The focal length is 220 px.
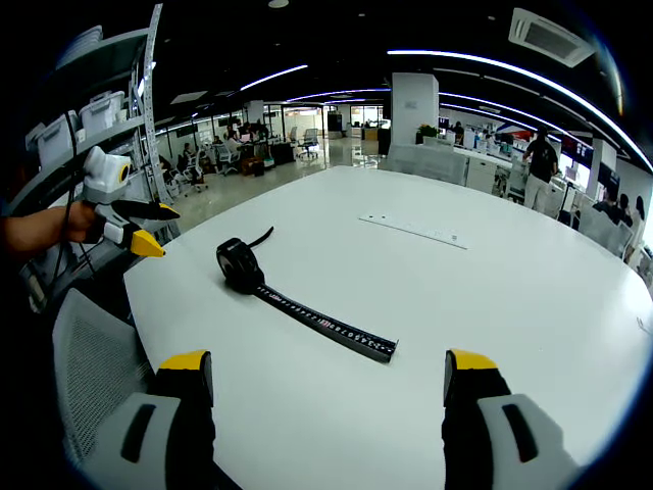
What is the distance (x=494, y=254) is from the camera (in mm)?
411

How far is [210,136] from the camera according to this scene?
481.5cm

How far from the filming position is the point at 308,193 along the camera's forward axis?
0.781 m

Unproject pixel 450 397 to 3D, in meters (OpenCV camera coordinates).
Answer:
(0.050, 0.061, 0.065)

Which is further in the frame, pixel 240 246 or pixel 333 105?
pixel 333 105

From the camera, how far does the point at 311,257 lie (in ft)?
1.436

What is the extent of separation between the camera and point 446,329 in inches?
10.65

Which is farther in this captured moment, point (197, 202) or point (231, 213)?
point (197, 202)

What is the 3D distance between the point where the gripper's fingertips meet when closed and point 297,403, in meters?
0.139

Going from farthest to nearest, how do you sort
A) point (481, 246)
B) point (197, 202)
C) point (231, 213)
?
point (197, 202) > point (231, 213) > point (481, 246)

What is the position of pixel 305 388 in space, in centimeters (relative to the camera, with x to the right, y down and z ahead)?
(-2.9, 15.9, 21.7)

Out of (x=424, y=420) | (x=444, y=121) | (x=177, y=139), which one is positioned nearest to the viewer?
(x=424, y=420)

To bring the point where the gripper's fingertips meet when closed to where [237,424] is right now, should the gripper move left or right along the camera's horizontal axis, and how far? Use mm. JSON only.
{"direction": "left", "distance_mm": 110}

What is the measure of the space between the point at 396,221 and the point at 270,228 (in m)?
0.329

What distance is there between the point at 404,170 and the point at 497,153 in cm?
448.7

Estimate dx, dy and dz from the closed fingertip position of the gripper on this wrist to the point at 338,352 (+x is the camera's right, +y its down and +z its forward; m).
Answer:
(0.006, 0.067, 0.133)

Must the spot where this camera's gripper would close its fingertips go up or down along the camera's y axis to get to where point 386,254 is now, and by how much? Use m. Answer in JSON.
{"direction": "up", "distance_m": 0.058}

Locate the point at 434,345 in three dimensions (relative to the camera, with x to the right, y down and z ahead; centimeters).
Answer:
(14.2, 12.7, 25.2)

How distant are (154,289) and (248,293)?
0.252 m

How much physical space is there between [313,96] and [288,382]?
6.879 meters

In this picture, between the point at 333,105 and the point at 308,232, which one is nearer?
the point at 308,232

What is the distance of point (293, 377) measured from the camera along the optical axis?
0.231 m

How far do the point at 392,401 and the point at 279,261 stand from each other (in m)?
0.328

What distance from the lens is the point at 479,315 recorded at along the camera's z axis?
279 mm

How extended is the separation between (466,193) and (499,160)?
329.0cm

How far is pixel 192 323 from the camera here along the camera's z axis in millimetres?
296

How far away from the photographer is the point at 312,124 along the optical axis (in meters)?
5.529
